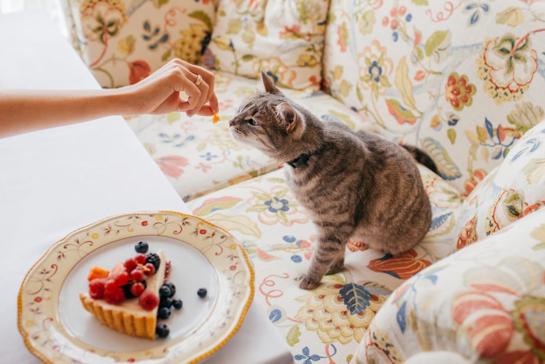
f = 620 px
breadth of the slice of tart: 90 mm
